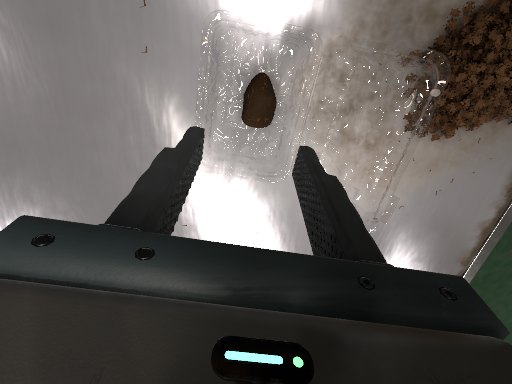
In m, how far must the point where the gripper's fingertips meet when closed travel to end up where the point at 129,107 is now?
0.236

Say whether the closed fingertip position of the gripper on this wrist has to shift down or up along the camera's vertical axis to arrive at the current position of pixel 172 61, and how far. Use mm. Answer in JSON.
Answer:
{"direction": "up", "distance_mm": 126}

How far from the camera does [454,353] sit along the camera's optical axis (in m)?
0.061

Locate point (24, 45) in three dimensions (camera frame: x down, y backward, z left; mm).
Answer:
(-169, -327, 267)

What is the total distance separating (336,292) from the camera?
72 mm

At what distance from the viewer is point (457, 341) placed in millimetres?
65

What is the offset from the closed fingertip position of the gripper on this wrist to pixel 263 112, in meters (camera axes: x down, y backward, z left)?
(-0.064, -0.124, -0.013)

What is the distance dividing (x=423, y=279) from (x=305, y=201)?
0.086 m

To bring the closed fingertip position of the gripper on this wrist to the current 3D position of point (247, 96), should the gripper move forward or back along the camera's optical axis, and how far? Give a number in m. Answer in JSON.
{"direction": "forward", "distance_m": 0.122}

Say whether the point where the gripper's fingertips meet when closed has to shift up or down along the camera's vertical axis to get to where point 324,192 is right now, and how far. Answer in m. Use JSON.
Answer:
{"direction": "down", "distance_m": 0.029}

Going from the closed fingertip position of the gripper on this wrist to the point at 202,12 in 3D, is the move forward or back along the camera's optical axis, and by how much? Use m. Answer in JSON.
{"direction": "forward", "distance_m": 0.107}

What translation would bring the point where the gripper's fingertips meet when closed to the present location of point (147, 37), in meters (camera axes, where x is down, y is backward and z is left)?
(-0.148, -0.118, 0.120)

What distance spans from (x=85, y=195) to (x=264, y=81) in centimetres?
31.5

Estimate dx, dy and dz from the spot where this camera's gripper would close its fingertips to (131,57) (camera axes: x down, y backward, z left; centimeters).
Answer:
(-13.0, -12.8, 14.3)

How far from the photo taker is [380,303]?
7.1 cm

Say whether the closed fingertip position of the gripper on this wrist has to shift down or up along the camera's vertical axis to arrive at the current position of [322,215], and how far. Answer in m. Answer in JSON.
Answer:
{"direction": "down", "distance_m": 0.040}

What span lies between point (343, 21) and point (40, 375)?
1.231 ft

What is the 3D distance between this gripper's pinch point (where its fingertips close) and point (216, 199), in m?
0.237

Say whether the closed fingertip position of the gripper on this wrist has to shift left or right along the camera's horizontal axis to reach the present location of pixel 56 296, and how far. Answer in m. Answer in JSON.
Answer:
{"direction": "left", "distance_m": 0.035}

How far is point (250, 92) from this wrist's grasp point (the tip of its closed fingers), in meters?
0.146
